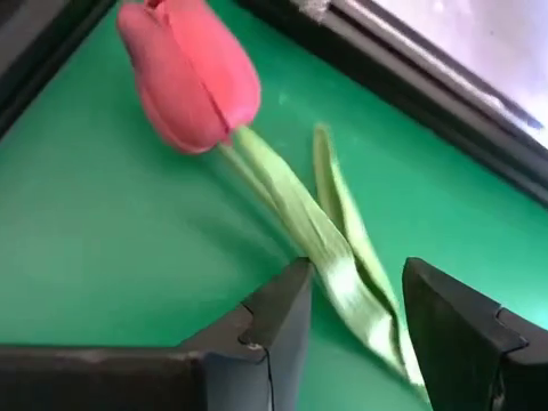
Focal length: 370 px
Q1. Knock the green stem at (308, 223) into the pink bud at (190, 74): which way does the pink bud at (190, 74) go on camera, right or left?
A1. left

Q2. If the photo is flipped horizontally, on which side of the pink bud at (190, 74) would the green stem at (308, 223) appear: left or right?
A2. left

